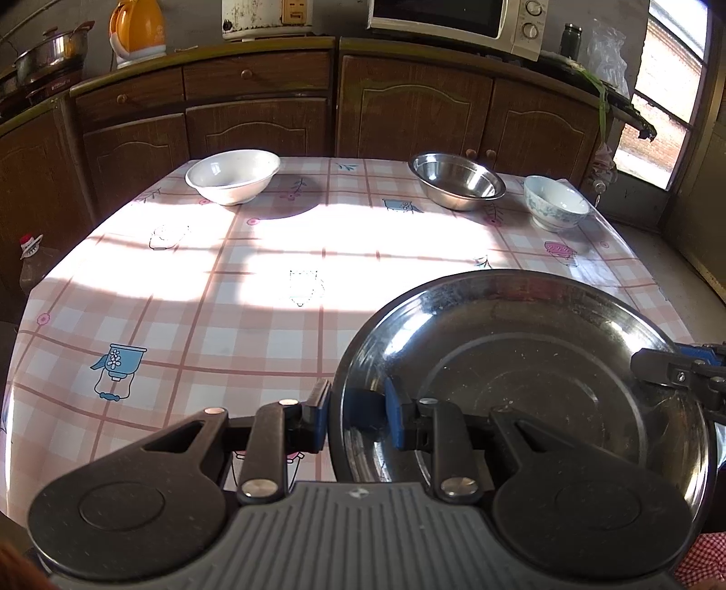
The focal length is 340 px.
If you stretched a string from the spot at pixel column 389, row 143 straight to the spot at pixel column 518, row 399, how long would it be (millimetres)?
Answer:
776 millimeters
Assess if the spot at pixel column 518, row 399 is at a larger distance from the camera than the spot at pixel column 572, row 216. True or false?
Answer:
false
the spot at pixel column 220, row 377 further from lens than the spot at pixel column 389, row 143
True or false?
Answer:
false
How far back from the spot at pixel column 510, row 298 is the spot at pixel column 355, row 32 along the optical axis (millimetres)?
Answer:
696 millimeters
